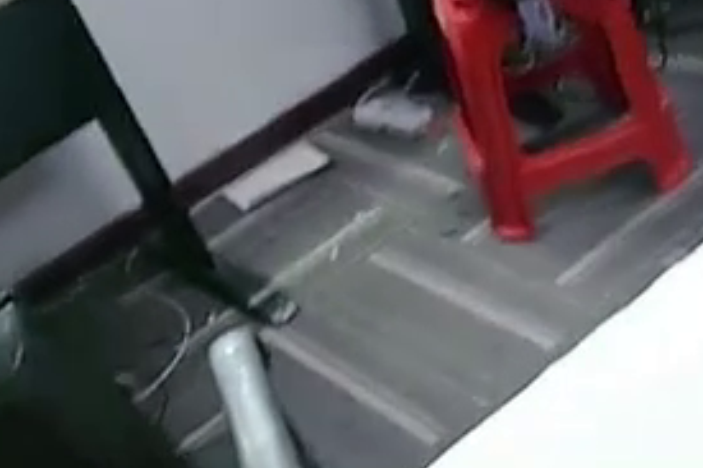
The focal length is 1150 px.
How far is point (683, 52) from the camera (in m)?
2.288
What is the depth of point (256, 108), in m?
2.376
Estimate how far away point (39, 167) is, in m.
2.140
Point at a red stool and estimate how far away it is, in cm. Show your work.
Pixel: (591, 1)
Edges: (458, 102), (644, 36)
Size in pixels = √((644 - 458)² + (102 - 36)²) = 197 px
Actual size ≈ 31.2 cm
Distance from the camera = focal length × actual size / size in pixels = 1150 × 31.2 / 197 = 182.1 cm
